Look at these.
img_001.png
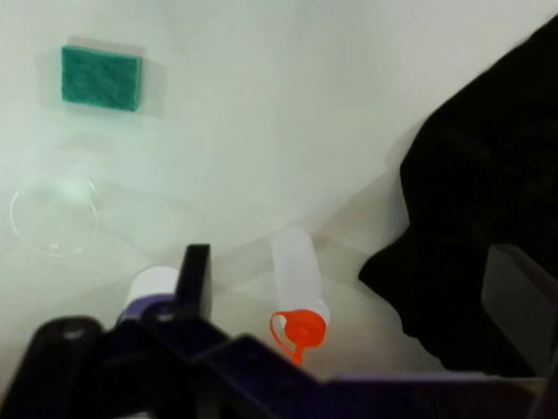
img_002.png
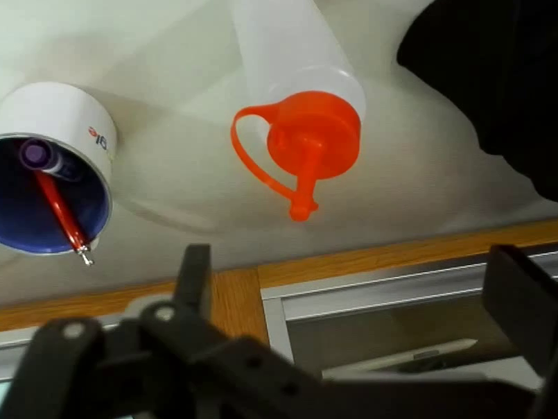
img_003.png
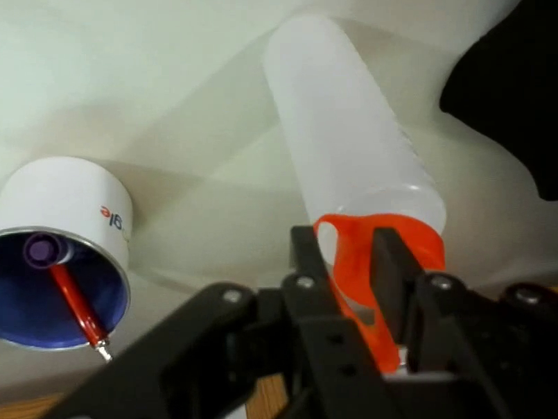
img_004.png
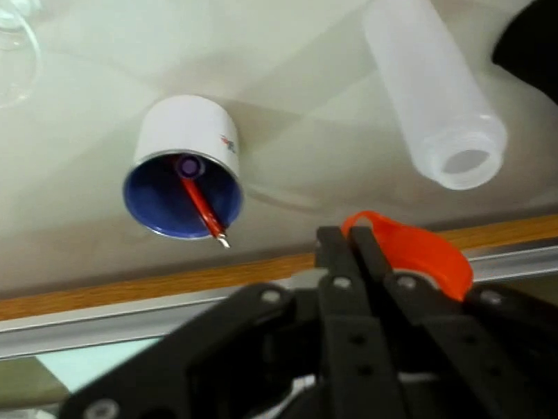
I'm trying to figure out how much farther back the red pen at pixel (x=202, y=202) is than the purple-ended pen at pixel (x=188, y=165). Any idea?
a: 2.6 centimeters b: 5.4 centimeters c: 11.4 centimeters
b
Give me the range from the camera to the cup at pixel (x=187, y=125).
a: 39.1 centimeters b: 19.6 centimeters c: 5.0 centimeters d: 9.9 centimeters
a
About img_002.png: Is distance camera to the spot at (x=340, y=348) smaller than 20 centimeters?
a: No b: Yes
a
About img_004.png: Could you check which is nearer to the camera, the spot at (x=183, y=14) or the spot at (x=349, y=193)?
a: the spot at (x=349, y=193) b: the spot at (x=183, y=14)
b
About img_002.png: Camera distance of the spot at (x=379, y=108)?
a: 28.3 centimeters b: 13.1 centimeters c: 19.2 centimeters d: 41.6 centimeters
d
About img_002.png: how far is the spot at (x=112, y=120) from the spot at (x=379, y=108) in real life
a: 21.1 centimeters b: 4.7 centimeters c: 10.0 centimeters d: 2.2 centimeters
a
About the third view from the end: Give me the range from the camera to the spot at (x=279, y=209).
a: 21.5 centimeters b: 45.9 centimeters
b
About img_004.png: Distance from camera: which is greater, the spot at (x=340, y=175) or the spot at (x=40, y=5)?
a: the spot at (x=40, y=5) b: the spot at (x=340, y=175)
b
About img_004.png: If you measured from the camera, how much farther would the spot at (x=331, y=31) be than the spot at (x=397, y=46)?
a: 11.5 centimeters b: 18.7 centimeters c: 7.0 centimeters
c
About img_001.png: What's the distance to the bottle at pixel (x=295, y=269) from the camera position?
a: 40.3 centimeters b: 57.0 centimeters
b
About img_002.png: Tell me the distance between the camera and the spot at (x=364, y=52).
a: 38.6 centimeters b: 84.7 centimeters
a
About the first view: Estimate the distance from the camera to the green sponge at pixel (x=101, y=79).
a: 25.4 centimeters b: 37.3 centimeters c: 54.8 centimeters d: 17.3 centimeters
c
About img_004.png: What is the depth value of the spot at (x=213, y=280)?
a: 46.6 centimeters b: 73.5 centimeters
a
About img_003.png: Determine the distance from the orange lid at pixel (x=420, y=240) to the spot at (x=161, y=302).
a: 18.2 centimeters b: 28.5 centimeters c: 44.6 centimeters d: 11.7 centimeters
b
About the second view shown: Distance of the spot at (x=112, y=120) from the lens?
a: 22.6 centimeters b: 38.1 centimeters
b
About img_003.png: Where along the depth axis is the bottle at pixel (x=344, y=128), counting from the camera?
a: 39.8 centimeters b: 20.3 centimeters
b
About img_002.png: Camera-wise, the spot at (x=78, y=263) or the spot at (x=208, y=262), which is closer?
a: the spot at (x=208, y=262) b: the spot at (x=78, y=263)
a
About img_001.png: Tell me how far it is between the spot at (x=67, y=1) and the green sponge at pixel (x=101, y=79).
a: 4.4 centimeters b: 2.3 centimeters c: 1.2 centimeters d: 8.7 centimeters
d
